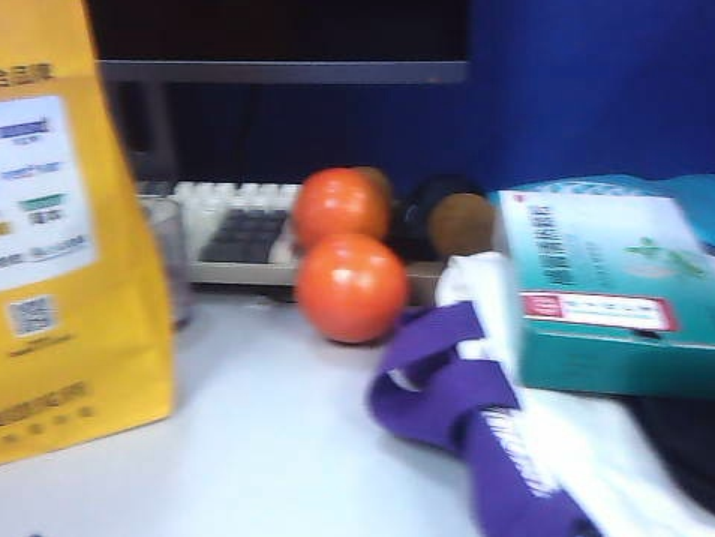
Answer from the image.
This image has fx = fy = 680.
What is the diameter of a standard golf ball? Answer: A standard golf ball is about 43 millimetres in diameter.
Has the bag located at (x=12, y=206) got more than 45 cm of space between it and the camera? Reply YES or NO. Answer: NO.
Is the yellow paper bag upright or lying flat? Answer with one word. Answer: Upright
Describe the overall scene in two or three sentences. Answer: A white tabletop is cluttered with everyday items, including a yellow paper bag on the left and a green and white box on the right. Two shiny orange-red round fruits sit in the middle, in front of a keyboard, with a purple strap and white fabric nearby. The background is dark blue and the picture is slightly blurry.
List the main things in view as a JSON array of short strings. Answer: ["yellow paper bag", "clear cup", "keyboard", "two orange-red round fruits", "brown round objects", "purple strap", "white fabric", "green and white box", "blue patterned item", "white tabletop"]
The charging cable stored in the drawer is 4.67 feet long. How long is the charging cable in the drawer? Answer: The charging cable in the drawer is 4.67 feet long.
